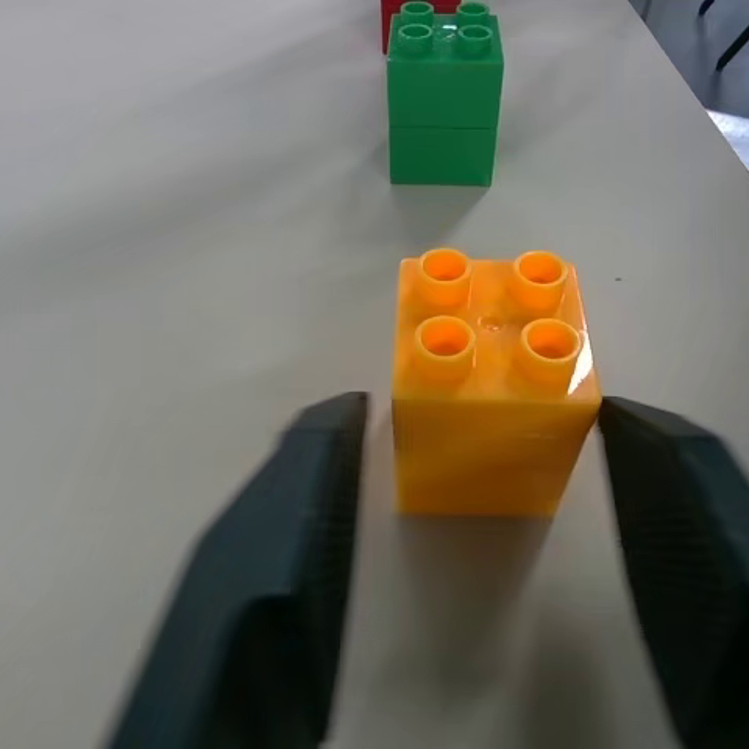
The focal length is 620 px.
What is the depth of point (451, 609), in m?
0.10
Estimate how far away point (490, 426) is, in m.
0.10
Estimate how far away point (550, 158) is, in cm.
20.9
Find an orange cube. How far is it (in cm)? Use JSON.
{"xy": [495, 383], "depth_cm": 9.4}
